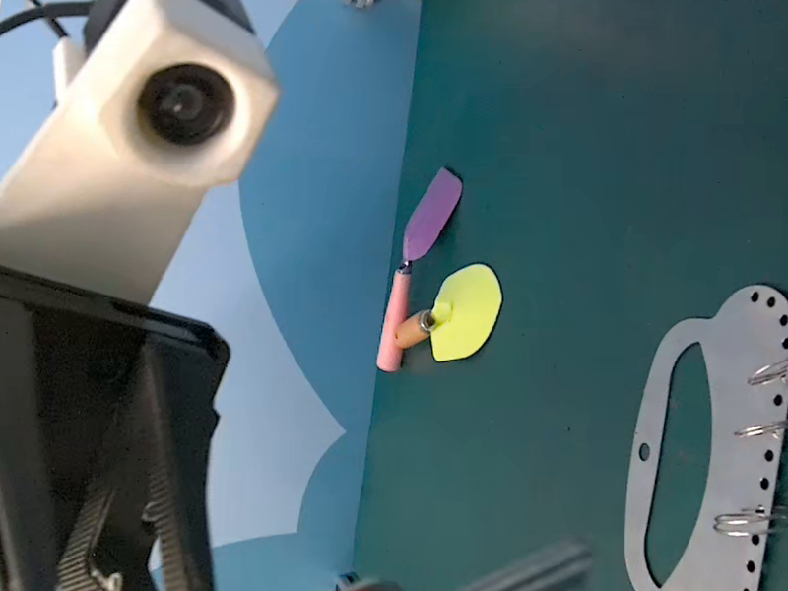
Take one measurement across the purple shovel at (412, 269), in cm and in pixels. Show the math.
Actual span ≈ 20.1 cm
Endpoints: (378, 366), (448, 170)
Apparent span = √((448 − 378)² + (366 − 170)²) = 208 px
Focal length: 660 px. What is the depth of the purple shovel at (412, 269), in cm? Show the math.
Distance = focal length × actual span / apparent span = 660 × 20.1 / 208 = 63.8 cm
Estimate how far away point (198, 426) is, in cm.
14.9
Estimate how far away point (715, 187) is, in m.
0.302
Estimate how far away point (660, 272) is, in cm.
32.9
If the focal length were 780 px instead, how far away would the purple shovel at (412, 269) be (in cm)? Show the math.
Distance = focal length × actual span / apparent span = 780 × 20.1 / 208 = 75.4 cm
